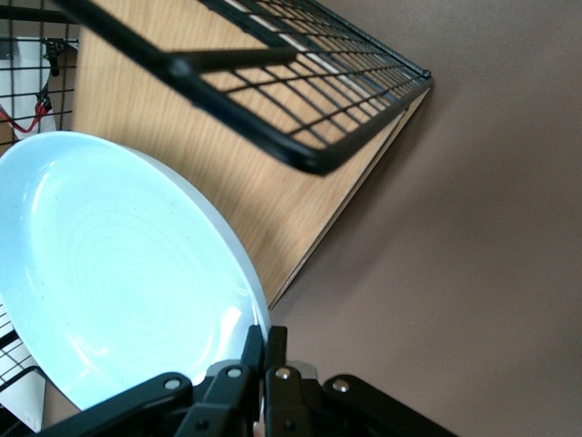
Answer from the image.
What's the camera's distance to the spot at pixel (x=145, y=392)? 10.6cm
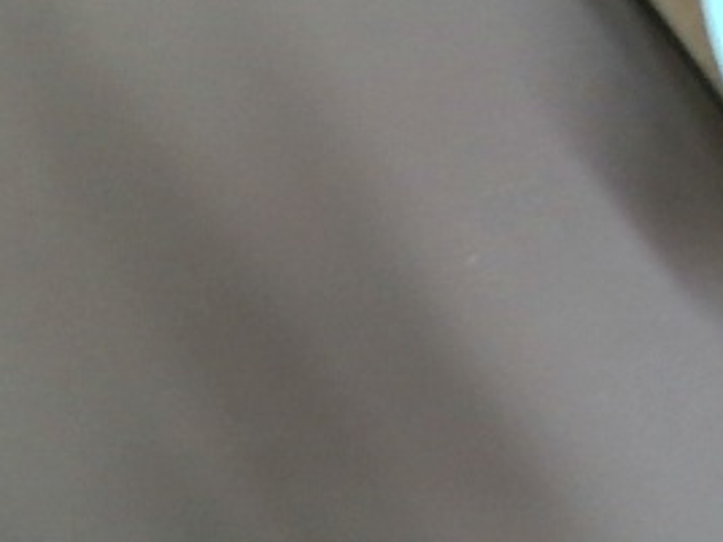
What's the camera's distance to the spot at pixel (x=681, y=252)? 43.0cm
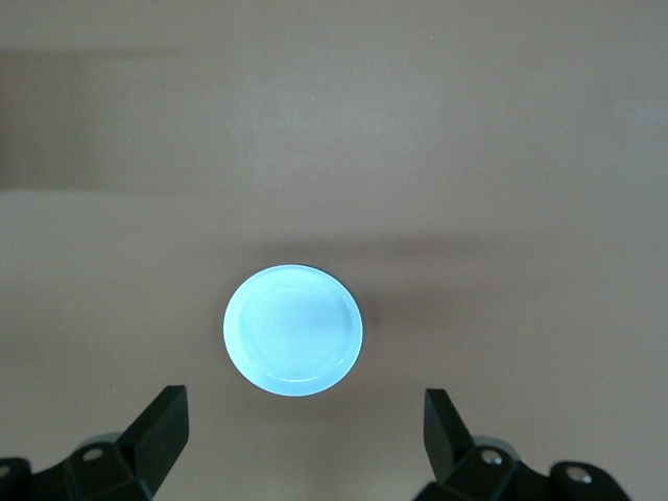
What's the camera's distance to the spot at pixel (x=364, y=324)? 55.1cm
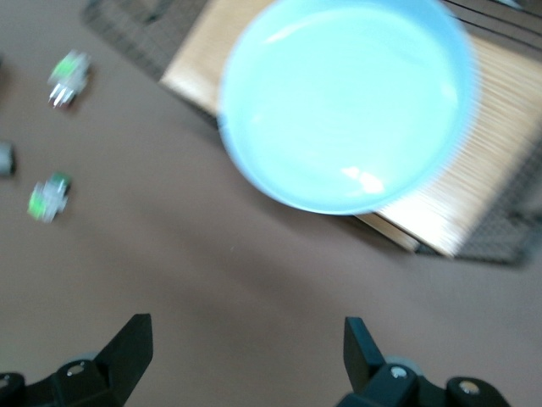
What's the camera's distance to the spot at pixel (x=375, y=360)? 11.4cm
